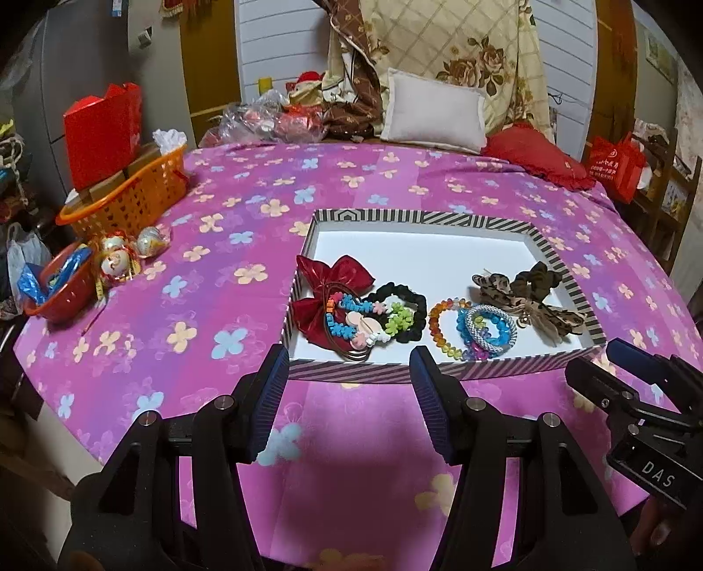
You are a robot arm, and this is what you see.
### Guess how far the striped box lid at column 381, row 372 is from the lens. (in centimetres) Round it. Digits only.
20

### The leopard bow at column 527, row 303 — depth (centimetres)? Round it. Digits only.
25

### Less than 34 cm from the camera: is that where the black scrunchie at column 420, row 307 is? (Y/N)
Y

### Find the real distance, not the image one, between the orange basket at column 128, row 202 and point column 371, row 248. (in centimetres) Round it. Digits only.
44

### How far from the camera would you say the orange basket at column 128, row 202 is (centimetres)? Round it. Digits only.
35

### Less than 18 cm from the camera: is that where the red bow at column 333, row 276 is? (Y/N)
N

